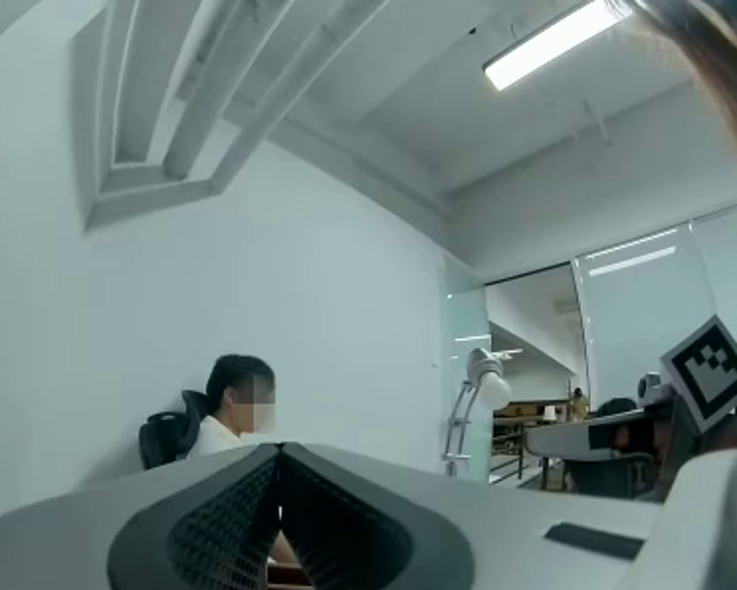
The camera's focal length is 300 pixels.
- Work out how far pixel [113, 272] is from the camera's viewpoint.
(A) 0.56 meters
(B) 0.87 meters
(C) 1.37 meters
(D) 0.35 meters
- B
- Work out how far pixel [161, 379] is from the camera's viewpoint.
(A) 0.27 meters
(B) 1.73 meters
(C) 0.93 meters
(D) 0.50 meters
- C
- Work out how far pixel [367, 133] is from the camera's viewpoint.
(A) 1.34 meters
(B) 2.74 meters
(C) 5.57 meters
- B
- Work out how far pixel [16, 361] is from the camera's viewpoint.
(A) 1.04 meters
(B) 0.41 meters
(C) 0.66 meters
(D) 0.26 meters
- B
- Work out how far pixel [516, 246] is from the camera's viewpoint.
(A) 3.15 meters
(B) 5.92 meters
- A
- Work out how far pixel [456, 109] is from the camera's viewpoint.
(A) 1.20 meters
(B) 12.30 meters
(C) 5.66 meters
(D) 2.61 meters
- D
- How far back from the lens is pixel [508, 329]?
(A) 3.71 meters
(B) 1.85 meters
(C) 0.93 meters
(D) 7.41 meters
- A
